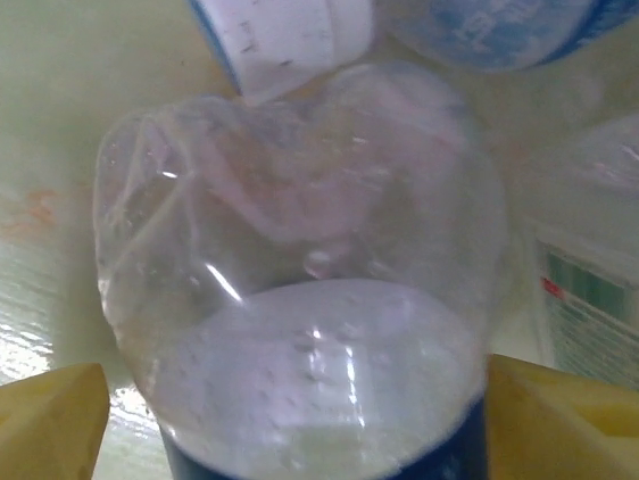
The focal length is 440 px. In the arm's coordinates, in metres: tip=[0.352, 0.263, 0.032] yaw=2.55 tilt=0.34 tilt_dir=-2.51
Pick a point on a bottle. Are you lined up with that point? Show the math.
Bottle: pixel (289, 7)
Spot straight below the gripper: (277, 345)
Offset right in the picture ≈ -0.002 m
Offset up in the picture ≈ 0.066 m
Picture right, in the arm's axes = (cos(yaw), sin(yaw)) = (cos(2.55), sin(2.55)) = (-0.830, 0.558)
Picture up, in the arm's axes = (-sin(yaw), cos(yaw)) = (-0.558, -0.830)
Move = offset right · picture right + offset up · picture up = -0.002 · (-0.830, 0.558) + 0.066 · (-0.558, -0.830) = (-0.035, -0.056) m
Target = tip + move = (0.352, 0.263) + (-0.035, -0.056) = (0.317, 0.207) m
Distance to move = √((-0.035)² + (-0.056)²) = 0.066 m
Lined up (within 0.02 m)? 0.066 ≥ 0.02, so no
